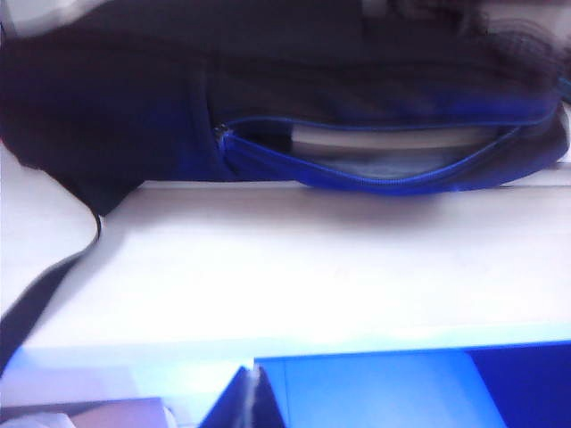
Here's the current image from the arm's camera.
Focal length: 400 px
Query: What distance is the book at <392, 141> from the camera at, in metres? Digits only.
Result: 0.277
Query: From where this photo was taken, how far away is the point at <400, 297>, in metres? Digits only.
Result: 0.296
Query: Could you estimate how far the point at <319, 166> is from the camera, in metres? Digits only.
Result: 0.272
